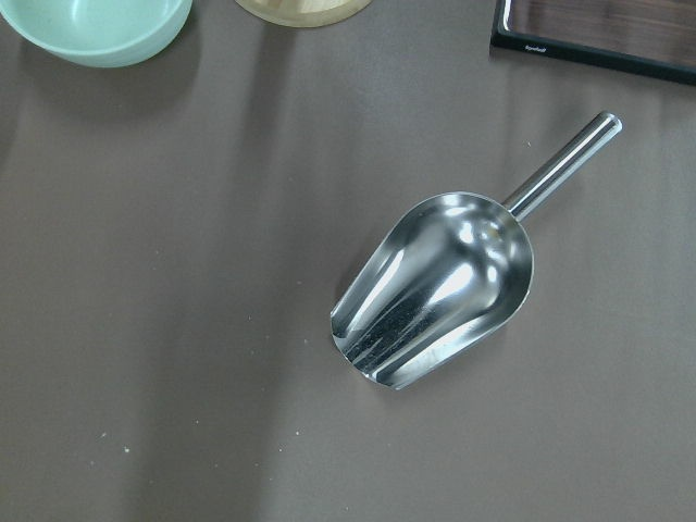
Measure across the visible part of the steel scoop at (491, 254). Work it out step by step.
True size: about 8.6 cm
Opposite edges: (452, 192), (522, 302)
Size in the image = sqrt((522 - 452)^2 + (302 - 192)^2) = 130 px
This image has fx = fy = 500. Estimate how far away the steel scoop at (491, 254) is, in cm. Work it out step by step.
Distance = focal length * true size / size in the image = 500 * 8.6 / 130 = 33.1 cm
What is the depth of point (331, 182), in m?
0.375
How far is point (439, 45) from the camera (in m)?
0.390
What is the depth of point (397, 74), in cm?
38.7
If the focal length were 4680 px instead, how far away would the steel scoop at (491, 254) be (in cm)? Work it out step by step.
Distance = focal length * true size / size in the image = 4680 * 8.6 / 130 = 309.6 cm
